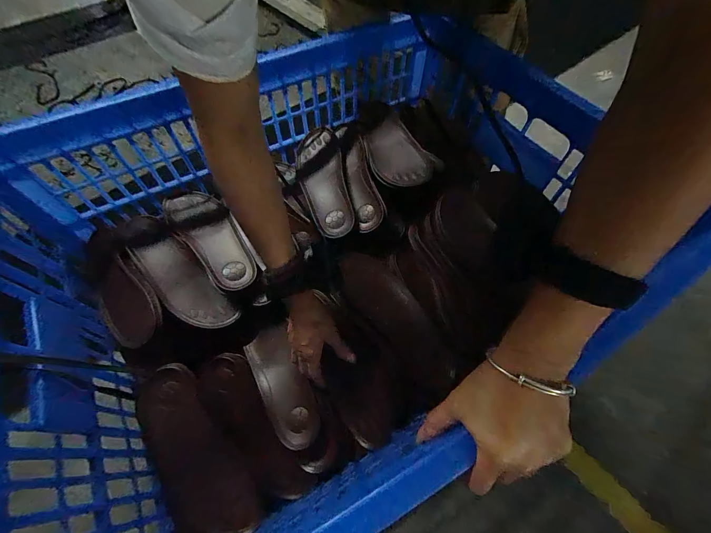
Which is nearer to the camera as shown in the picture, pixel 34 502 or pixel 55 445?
pixel 34 502

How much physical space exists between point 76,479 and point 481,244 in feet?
2.295

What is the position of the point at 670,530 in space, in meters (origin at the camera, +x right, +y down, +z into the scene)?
(0.545, 0.457, 0.548)

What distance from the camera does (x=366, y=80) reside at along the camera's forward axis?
2.175 ft

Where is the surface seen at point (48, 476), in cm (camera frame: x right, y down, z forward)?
(-30.6, 20.9, 31.5)

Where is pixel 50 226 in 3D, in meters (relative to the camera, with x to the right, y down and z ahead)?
(-0.489, -0.064, 0.508)

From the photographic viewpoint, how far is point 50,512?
30.1 cm

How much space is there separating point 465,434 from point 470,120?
603 millimetres

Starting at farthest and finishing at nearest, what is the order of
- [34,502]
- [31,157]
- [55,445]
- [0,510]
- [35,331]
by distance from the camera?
[31,157] > [35,331] > [55,445] > [34,502] > [0,510]

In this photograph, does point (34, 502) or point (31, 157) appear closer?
point (34, 502)

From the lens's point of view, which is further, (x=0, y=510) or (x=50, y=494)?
(x=50, y=494)

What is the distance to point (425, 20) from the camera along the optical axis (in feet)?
1.972

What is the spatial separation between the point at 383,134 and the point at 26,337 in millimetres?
623

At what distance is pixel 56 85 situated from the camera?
1257mm

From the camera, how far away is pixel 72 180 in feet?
1.708

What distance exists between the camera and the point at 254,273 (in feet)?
1.793

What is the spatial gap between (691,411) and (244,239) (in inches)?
37.12

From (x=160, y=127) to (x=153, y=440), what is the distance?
48.8 cm

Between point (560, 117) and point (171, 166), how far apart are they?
0.684 meters

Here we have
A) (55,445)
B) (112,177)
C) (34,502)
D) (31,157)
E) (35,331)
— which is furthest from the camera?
(112,177)

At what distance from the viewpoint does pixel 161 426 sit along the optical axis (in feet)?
1.527

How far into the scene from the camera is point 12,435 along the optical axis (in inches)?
11.84

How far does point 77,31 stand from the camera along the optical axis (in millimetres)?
1356
